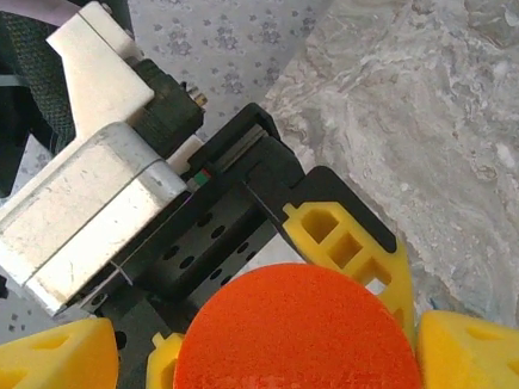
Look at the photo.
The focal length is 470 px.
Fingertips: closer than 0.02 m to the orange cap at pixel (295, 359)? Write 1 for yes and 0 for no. 1
